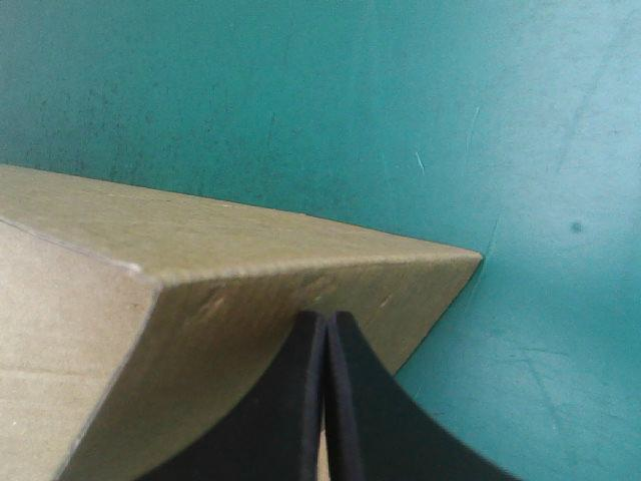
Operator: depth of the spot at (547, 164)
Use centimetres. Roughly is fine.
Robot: 21 cm
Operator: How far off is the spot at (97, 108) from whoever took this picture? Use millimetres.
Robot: 389 mm
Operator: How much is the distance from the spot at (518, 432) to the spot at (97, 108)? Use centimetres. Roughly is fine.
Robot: 36 cm
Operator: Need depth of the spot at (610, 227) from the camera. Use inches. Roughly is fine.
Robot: 8 in
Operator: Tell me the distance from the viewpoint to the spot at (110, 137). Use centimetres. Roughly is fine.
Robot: 38 cm
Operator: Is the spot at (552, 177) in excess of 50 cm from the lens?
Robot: nope
